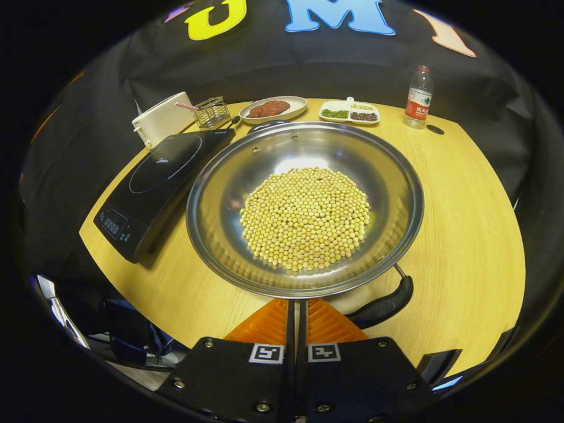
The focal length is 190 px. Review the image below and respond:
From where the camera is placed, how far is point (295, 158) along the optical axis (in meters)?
0.268

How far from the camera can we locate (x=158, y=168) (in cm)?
33.6

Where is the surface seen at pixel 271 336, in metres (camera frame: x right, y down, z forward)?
(-0.007, 0.076, 0.080)

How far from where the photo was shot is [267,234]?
0.720 ft

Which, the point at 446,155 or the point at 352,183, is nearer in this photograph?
the point at 352,183

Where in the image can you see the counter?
(464, 193)

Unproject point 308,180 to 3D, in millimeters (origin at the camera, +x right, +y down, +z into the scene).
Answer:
(36, -48, 255)

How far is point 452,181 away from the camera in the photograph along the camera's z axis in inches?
9.31

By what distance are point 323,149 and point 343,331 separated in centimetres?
25.0

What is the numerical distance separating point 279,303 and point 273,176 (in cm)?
19.9

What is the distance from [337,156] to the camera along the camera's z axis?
0.249m

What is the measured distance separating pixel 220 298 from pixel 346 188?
0.226m

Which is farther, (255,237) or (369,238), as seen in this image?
(255,237)

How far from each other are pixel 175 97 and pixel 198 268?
62.8cm

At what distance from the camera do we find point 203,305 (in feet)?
0.649

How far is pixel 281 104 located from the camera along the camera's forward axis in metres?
0.495

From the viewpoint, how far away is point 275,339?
7.8 cm

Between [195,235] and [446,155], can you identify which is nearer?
[195,235]
